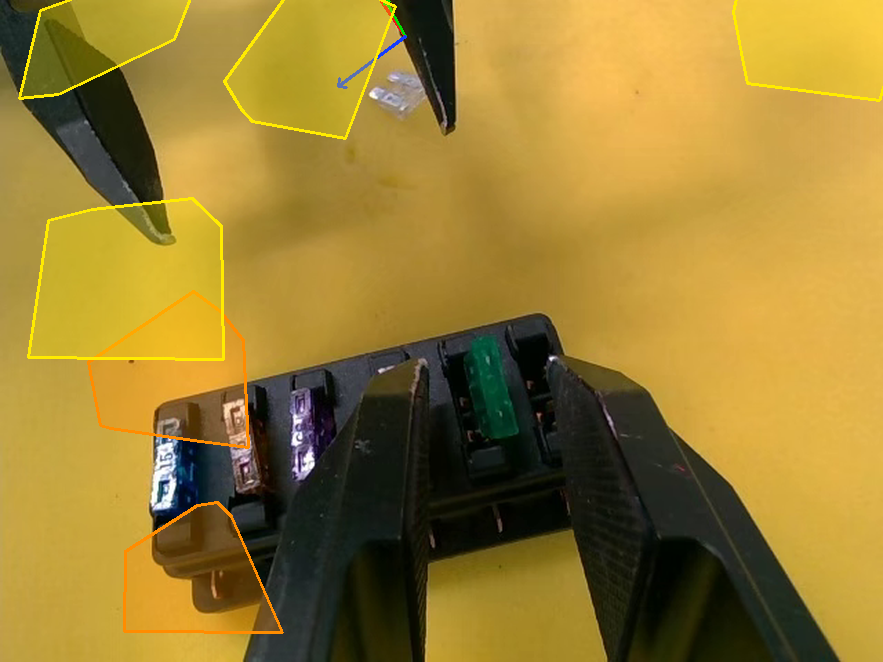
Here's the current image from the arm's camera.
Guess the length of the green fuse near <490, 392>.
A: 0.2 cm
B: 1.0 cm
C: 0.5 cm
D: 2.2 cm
D
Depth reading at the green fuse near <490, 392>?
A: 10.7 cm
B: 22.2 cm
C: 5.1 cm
A
